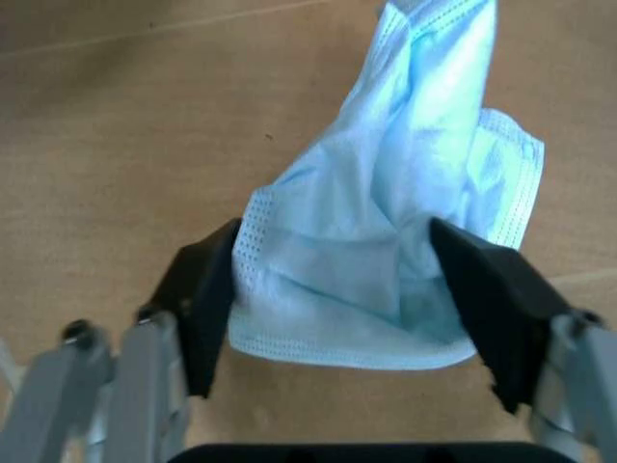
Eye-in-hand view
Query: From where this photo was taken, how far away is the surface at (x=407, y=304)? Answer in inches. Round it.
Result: About 5 in.
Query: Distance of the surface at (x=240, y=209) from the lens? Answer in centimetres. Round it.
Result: About 16 cm.
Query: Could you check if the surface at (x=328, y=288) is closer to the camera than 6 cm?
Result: No.
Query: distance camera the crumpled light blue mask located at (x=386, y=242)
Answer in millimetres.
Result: About 125 mm.
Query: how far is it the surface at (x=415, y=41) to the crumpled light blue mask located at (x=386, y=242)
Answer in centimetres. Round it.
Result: About 6 cm.
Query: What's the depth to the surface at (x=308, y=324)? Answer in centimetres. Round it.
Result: About 12 cm.
